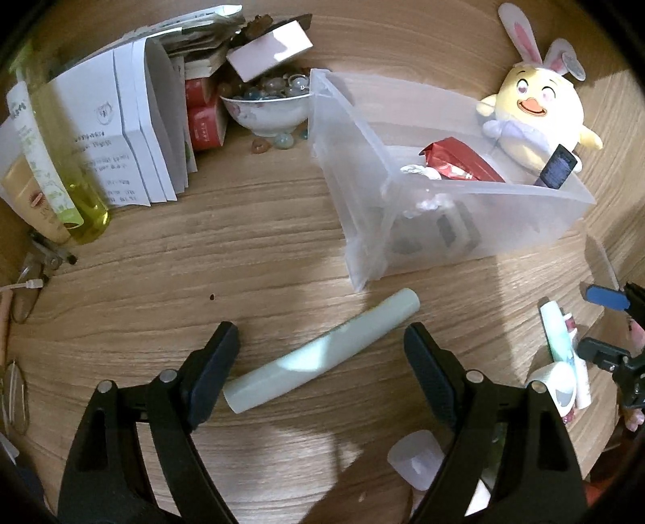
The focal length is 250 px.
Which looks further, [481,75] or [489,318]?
[481,75]

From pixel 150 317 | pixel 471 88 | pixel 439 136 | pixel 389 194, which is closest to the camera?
pixel 389 194

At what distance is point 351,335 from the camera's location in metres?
0.113

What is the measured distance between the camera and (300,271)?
145 millimetres

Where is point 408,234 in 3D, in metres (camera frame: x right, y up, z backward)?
(0.038, 0.011, -0.105)

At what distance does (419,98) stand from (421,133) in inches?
1.72

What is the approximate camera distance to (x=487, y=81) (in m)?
0.256

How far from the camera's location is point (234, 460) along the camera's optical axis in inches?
3.25

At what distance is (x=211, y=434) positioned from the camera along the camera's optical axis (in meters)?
0.089

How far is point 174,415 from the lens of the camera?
51mm

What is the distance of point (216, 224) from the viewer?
16.1 cm

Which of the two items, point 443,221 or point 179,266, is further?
point 179,266

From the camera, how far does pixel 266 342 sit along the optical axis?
120mm

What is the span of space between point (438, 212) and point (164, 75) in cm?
18.5

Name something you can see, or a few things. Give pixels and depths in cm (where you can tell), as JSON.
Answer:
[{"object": "pale green tube", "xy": [323, 351], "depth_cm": 10.7}, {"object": "wooden table", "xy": [250, 242], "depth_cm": 15.4}, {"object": "clear bin", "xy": [464, 210]}]

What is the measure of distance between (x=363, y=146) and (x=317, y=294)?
8.1 centimetres

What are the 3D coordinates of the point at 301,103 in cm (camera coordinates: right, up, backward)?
(-1.8, 13.8, -18.6)

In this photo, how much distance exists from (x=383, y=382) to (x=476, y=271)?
106 mm
